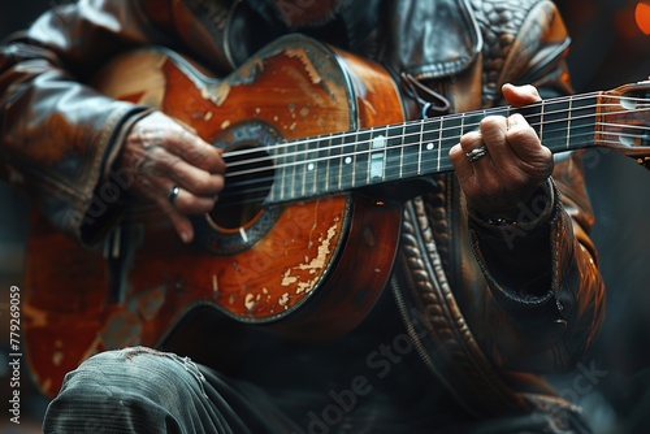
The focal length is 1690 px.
Input: Before I do anything, I need to know how wide the guitar body is. Answer in a sentence.
Output: The real width of the guitar body is roughly 0.38 m.
Input: Looking at the picture, what's the actual width of the guitar neck? Answer in a sentence.
Output: From the image, the width of the guitar neck is estimated at 0.06 m.
Input: how long is the sound hole actually, not in the image
Answer in a sentence.
Output: The longest side of the sound hole is approximately 0.10 m.
Input: Tell me how far it is between the guitar body @ (232,243) and the guitar neck @ (414,148). Answer in a sentence.
Output: The Euclidean distance from the guitar body @ (232,243) to the guitar neck @ (414,148) measures 0.26 m.
